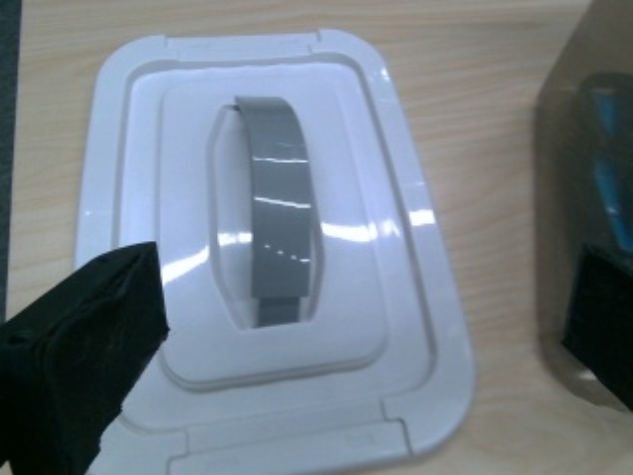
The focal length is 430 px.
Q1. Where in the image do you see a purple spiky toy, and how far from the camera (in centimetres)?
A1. I can't see the purple spiky toy here.

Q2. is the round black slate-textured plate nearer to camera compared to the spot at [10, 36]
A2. No round black slate-textured plate in view, so I can't say.

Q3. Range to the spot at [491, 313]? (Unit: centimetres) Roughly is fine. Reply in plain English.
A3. Looks like 20 centimeters.

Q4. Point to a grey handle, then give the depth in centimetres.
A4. [273, 210], 17 centimeters

